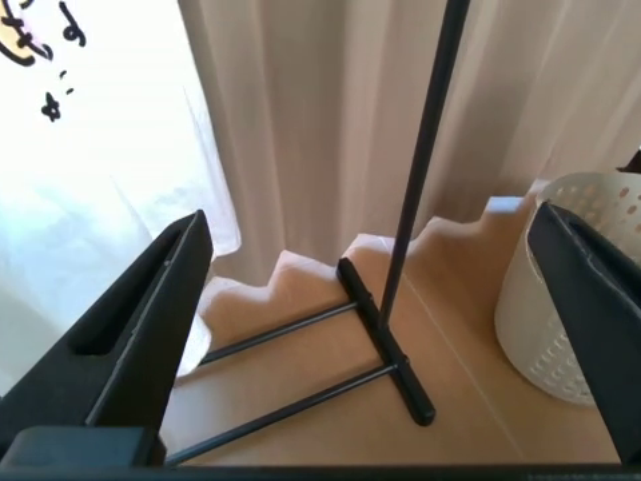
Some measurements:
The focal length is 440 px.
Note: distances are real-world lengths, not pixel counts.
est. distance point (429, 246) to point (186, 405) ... 27.0 inches
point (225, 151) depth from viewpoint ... 26.4 inches
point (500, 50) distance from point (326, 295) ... 24.7 inches
